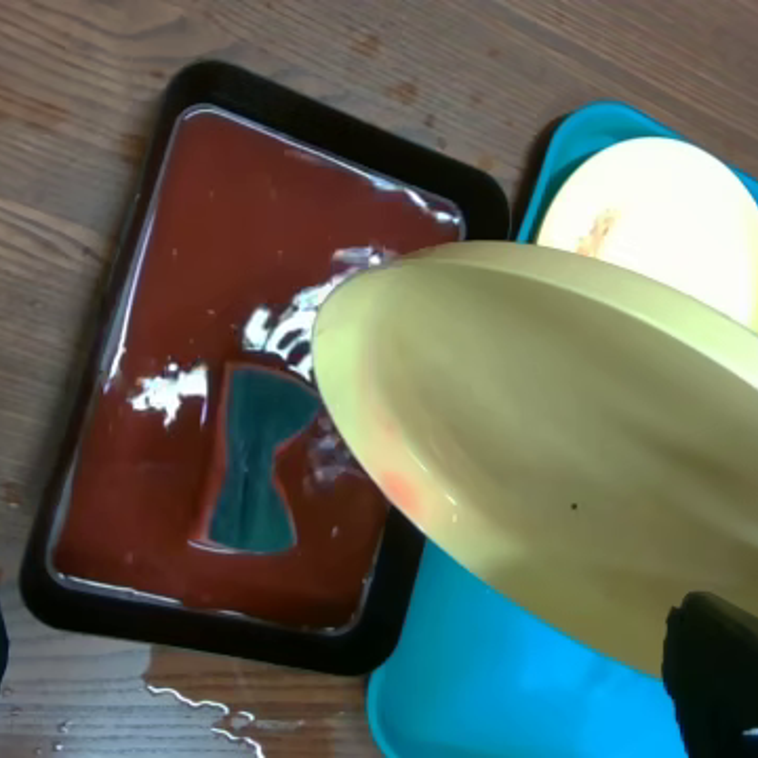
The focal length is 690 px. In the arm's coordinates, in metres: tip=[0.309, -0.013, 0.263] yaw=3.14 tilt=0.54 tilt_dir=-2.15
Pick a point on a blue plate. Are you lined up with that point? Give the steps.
Blue plate: pixel (491, 687)
Where the gripper would land: (170, 441)
Offset right in the picture ≈ 0.188 m
Offset up in the picture ≈ -0.154 m
Picture right, in the arm's axes = (cos(yaw), sin(yaw)) = (cos(3.14), sin(3.14)) = (-1.000, 0.002)
Picture up, in the arm's axes = (-sin(yaw), cos(yaw)) = (-0.002, -1.000)
Move = offset right · picture right + offset up · picture up = 0.188 · (-1.000, 0.002) + (-0.154) · (-0.002, -1.000) = (-0.188, 0.154) m
Target = tip + move = (0.309, -0.013) + (-0.188, 0.154) = (0.121, 0.141) m
Distance to move = √((-0.188)² + 0.154²) = 0.243 m
Lined up (within 0.02 m)? 0.243 ≥ 0.02, so no
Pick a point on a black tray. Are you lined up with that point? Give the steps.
Black tray: pixel (346, 651)
Where the gripper would land: (170, 441)
Offset right in the picture ≈ 0.093 m
Offset up in the picture ≈ -0.117 m
Picture right, in the arm's axes = (cos(yaw), sin(yaw)) = (cos(3.14), sin(3.14)) = (-1.000, 0.002)
Picture up, in the arm's axes = (-sin(yaw), cos(yaw)) = (-0.002, -1.000)
Move = offset right · picture right + offset up · picture up = 0.093 · (-1.000, 0.002) + (-0.117) · (-0.002, -1.000) = (-0.093, 0.117) m
Target = tip + move = (0.309, -0.013) + (-0.093, 0.117) = (0.216, 0.104) m
Distance to move = √((-0.093)² + 0.117²) = 0.149 m
Lined up (within 0.02 m)? 0.149 ≥ 0.02, so no
